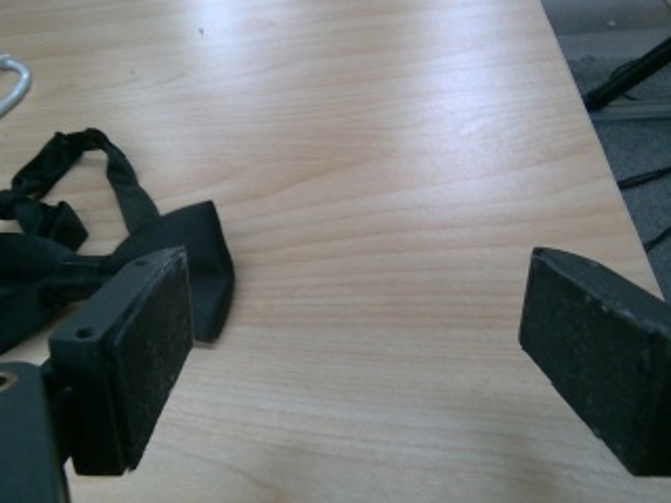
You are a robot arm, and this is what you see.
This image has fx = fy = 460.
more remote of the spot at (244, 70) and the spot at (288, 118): spot at (244, 70)
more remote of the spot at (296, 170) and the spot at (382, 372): spot at (296, 170)
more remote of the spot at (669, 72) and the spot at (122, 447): spot at (669, 72)
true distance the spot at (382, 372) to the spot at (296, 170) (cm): 10.2
